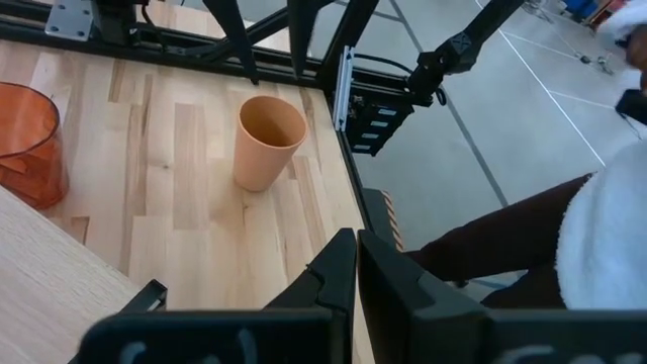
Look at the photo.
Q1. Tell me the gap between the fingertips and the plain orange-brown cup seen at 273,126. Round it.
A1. approx 37 cm

